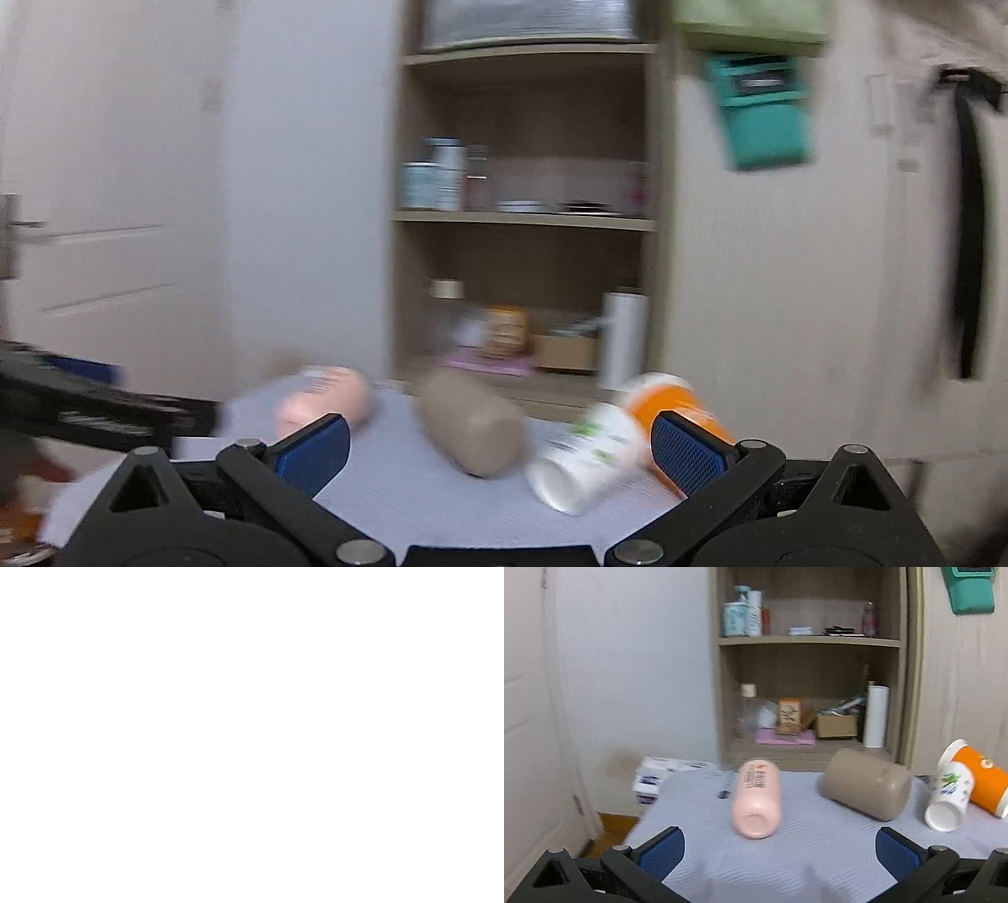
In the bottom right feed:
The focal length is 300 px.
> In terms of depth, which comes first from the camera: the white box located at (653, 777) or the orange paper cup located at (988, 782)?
That would be the orange paper cup.
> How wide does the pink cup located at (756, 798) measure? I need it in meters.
Something like 0.056 m.
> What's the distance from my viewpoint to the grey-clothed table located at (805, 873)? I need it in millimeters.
295 mm or so.
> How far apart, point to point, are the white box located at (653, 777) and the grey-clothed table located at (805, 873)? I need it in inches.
My estimate is 31.0 in.
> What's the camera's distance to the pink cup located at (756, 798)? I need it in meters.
Roughly 0.334 m.
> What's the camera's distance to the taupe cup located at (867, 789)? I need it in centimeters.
36.2 cm from the camera.
